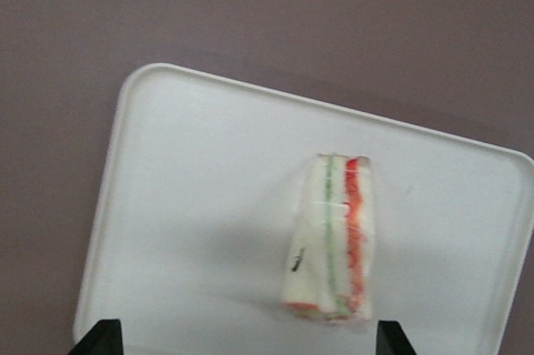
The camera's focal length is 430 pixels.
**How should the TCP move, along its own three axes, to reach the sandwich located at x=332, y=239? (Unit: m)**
right 0.053, then down 0.021, then forward 0.192

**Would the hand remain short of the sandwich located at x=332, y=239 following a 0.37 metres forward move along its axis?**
no

